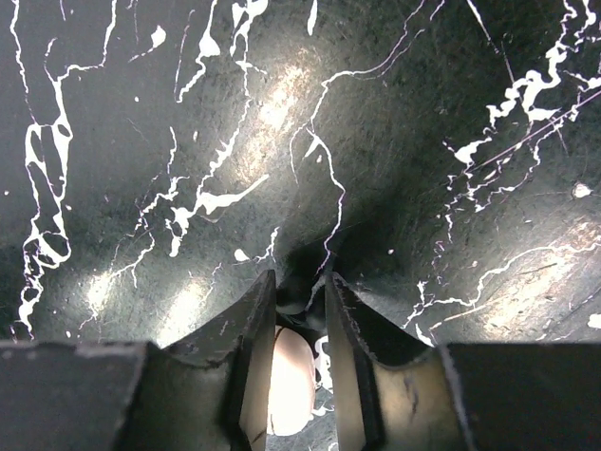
1. Identify the one closer to the camera: the spot at pixel [77, 249] or the spot at pixel [305, 222].
Options: the spot at pixel [305, 222] | the spot at pixel [77, 249]
the spot at pixel [305, 222]
2. Check whether the distance from the camera to the spot at pixel [145, 290] is below 5.6 in.
Options: No | Yes
No
3. Quick one: depth of the spot at pixel [466, 206]?
Options: 3.5 in | 5.0 in
5.0 in
4. what is distance of the spot at pixel [560, 85] to the camera
Options: 7.7 in | 25.0 in | 4.3 in | 13.9 in
4.3 in
5. What depth does the camera see the spot at pixel [99, 117] at?
Options: 6.2 in | 3.6 in | 1.2 in | 2.1 in
6.2 in
6. Estimate how far the spot at pixel [99, 117] lies from the spot at pixel [305, 222] in the physical scene.
Options: 2.1 in | 0.6 in | 3.9 in | 1.1 in
3.9 in
7. Between the spot at pixel [255, 249] and the spot at pixel [77, 249], how far is it?
Options: 2.4 in | 1.4 in | 6.6 in | 4.0 in
4.0 in
8. Determine the distance from the spot at pixel [560, 85] to the spot at pixel [466, 206].
Options: 3.6 in | 1.7 in
1.7 in
